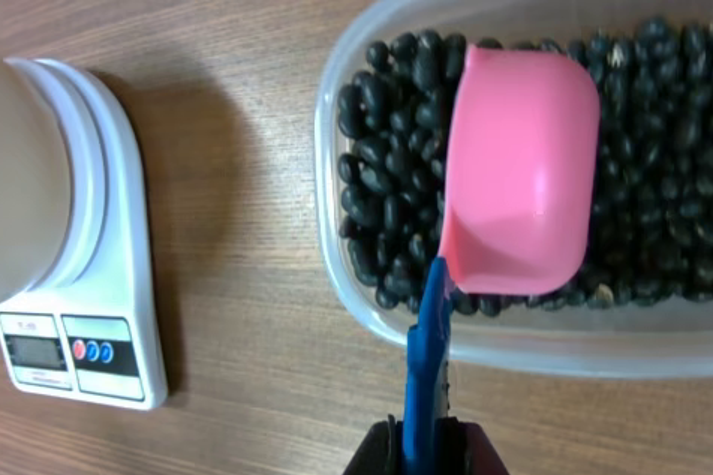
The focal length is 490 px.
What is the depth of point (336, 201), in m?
0.17
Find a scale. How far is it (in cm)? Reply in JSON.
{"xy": [77, 327], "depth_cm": 31.0}
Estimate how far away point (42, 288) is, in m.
0.29
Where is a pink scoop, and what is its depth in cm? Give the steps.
Pixel: (522, 141)
Opposite edges: (446, 167), (593, 180)
Size in pixels = sqrt((593 - 446)**2 + (180 - 167)**2) = 148 px
Physical size ~ 3.9 cm
Depth = focal length * physical size / size in pixels = 490 * 3.9 / 148 = 12.9 cm
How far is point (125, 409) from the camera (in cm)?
33.3
